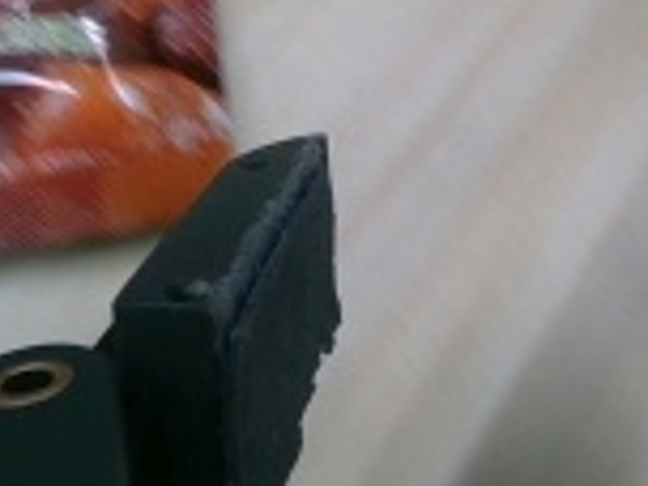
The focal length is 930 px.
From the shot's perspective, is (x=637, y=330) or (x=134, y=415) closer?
(x=134, y=415)

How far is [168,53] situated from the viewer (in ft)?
0.52

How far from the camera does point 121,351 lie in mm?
74

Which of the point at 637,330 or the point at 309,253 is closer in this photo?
the point at 309,253

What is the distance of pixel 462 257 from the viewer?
5.80 inches

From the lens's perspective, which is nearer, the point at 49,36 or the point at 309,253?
the point at 309,253

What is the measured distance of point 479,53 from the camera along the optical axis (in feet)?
0.54

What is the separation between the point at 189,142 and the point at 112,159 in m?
0.01

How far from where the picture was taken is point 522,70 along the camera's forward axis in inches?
6.35

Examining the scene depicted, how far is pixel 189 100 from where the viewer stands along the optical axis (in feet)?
0.50

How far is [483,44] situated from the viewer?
0.16 metres

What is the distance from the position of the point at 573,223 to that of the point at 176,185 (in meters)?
0.06

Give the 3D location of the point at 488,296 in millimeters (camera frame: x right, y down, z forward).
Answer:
(26, 8, 145)

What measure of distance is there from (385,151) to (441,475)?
0.174 feet

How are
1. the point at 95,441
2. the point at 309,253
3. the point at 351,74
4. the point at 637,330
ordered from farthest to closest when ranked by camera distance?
the point at 351,74 > the point at 637,330 > the point at 309,253 > the point at 95,441

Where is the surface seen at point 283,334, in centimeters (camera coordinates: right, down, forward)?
(-0.3, 0.8, 8.5)

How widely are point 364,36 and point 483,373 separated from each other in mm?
64

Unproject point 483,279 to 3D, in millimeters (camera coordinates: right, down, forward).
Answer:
(25, 6, 146)

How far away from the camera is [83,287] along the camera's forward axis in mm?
148

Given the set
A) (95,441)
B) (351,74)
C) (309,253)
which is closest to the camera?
(95,441)

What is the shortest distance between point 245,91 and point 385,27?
28 mm

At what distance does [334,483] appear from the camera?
0.442 ft
